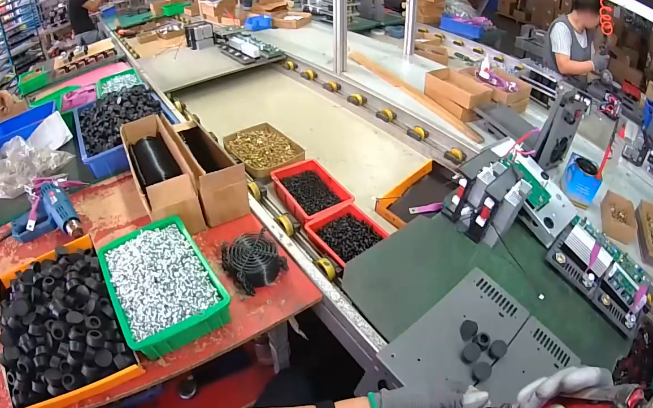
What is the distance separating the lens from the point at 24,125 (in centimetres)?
85.6

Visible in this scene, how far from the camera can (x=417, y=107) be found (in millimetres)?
1105

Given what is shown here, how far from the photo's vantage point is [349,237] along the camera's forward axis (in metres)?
0.726

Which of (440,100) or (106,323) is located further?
(440,100)

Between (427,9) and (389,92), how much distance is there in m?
1.279

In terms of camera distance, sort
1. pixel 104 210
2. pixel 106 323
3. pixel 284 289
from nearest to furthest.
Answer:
pixel 106 323 < pixel 284 289 < pixel 104 210

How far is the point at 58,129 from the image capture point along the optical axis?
871 millimetres

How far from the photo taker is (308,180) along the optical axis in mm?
893

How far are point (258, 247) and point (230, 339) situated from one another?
16.8cm

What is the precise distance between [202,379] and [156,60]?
143.3cm

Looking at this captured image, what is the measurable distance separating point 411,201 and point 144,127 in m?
0.724

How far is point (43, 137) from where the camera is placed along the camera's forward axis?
2.822 ft

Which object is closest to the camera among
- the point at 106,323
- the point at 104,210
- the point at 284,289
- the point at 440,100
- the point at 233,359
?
the point at 106,323

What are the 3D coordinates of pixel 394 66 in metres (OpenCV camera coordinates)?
(0.333, -0.628, 1.508)

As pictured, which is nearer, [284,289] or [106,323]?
[106,323]

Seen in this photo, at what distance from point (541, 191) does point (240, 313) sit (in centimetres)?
67.4

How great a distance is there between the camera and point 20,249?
1.940ft

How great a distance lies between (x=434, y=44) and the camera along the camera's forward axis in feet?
5.978

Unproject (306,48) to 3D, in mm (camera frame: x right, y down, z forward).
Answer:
(-78, -720, 1505)

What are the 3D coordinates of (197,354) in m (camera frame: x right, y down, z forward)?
(-0.198, 0.250, 0.499)

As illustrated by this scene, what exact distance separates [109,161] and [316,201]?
21.47 inches

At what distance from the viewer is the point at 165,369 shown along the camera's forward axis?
471mm

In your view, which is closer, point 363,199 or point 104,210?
point 104,210
